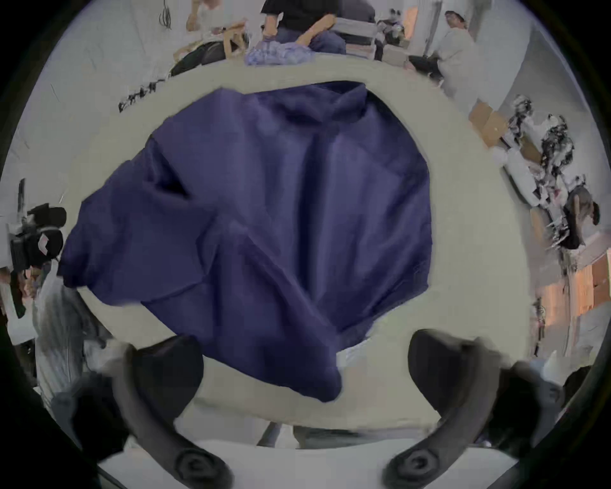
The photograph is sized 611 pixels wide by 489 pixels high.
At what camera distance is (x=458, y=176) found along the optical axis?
0.226 metres

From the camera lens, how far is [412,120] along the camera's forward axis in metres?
0.279

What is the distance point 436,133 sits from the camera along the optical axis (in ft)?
0.882

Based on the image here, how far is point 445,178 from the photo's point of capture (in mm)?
227

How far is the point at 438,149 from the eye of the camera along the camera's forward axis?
0.245 m

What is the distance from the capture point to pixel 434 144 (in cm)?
25.1
